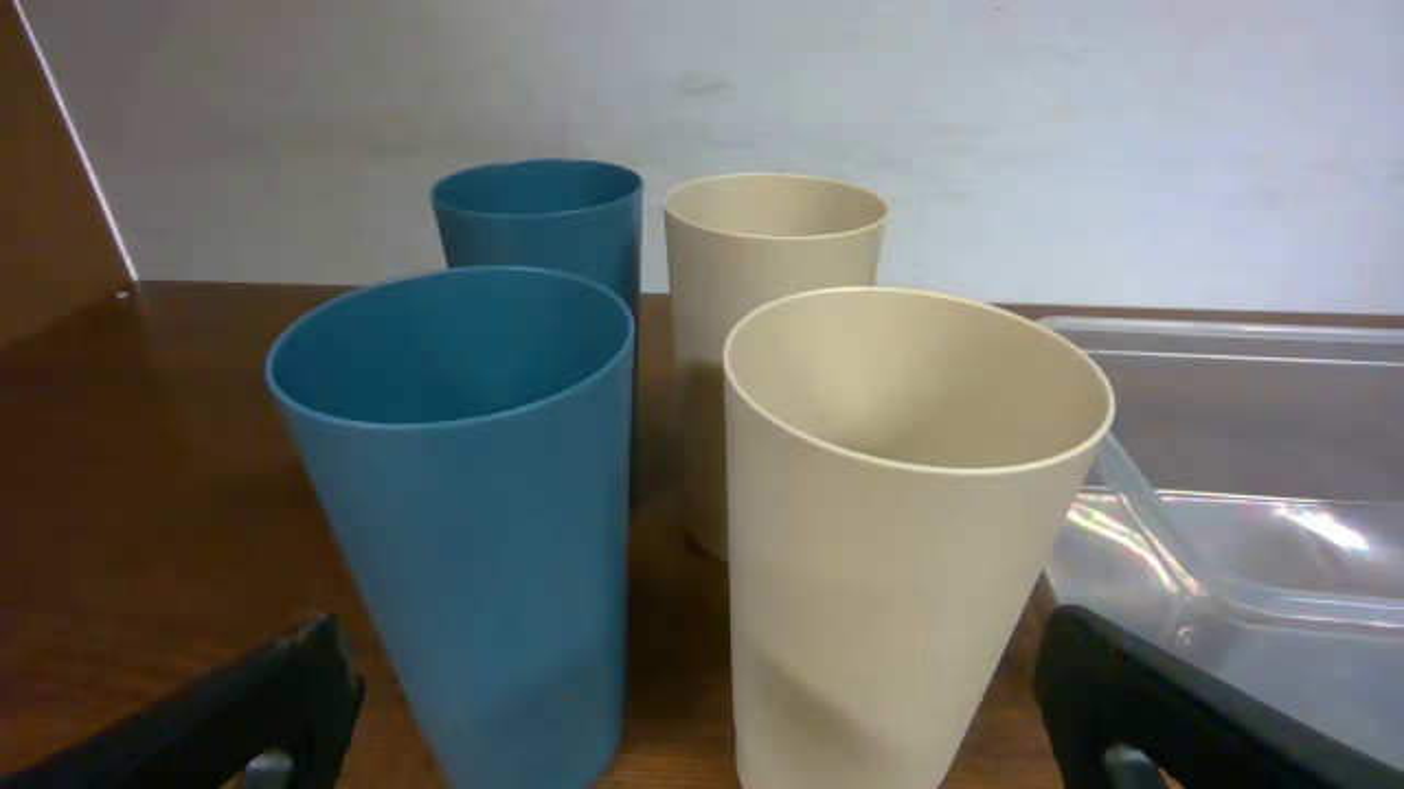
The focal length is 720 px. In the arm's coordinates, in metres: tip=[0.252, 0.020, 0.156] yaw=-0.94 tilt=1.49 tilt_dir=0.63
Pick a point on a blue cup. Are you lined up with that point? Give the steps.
Blue cup: pixel (450, 375)
Where the gripper would land if lowered vertically: below the picture
Gap right in the picture: about -0.081 m
Gap up in the picture: about 0.136 m
Picture right, in the arm's axes = (cos(yaw), sin(yaw)) = (cos(-0.94), sin(-0.94)) = (0.590, -0.808)
Picture up, in the arm's axes = (-sin(yaw), cos(yaw)) = (0.808, 0.590)
Move = gap right * picture right + gap up * picture up = -0.081 * (0.590, -0.808) + 0.136 * (0.808, 0.590) = (0.062, 0.146) m
New position = tip + move = (0.252, 0.020) + (0.062, 0.146) = (0.314, 0.166) m
Length of the move = sqrt(0.062^2 + 0.146^2) = 0.159 m
Lined up (within 0.02 m)? 0.159 >= 0.02, so no
